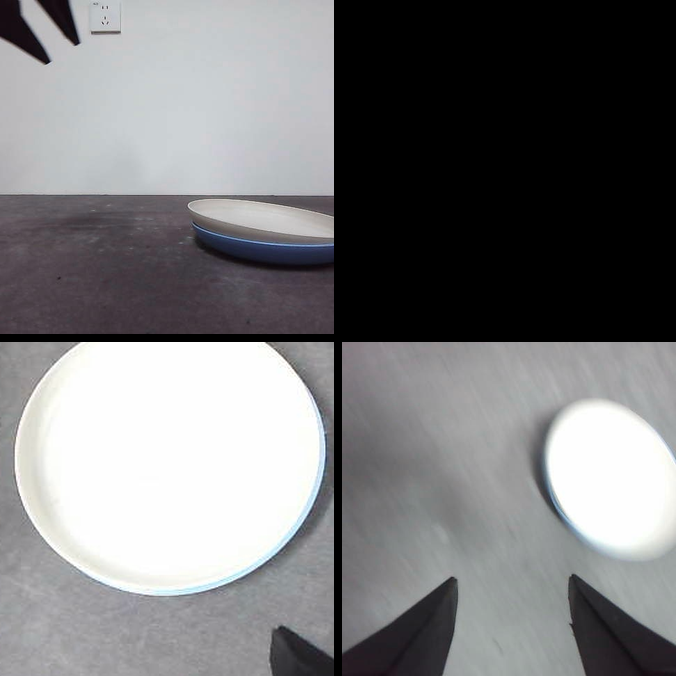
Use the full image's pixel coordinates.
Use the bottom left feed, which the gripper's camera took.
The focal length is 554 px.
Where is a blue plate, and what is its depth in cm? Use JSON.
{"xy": [314, 480], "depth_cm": 34.5}
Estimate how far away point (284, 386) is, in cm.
37.9
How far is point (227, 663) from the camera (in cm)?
34.0
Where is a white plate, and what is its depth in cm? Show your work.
Position in the image: (169, 447)
Edges: (49, 544), (290, 364)
Span in the image = sqrt((290 - 49)^2 + (544 - 364)^2) = 301 px
True span: about 20.3 cm
Distance from the camera = focal length * true span / span in the image = 554 * 20.3 / 301 = 37.4 cm
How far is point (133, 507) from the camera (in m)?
0.386
